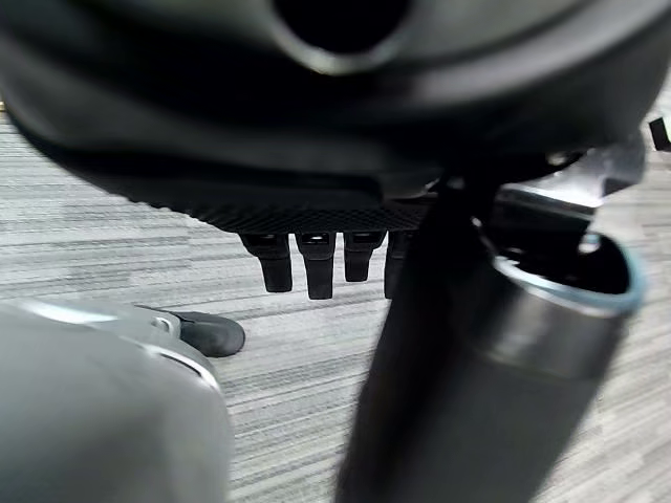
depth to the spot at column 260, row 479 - 584 mm
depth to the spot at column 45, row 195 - 499 mm
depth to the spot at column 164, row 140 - 56 mm
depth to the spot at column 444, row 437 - 69 mm
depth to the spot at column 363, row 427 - 87 mm
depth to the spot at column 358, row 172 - 63 mm
